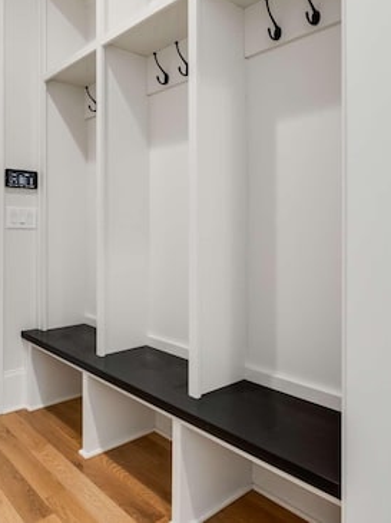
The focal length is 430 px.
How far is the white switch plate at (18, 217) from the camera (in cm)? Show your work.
Edge pixels: (5, 217), (36, 217)
Physical size ~ 17.9 cm
Size in the image = 36 - 5 = 31 px
Depth = focal length * physical size / size in the image = 430 * 17.9 / 31 = 248.3 cm
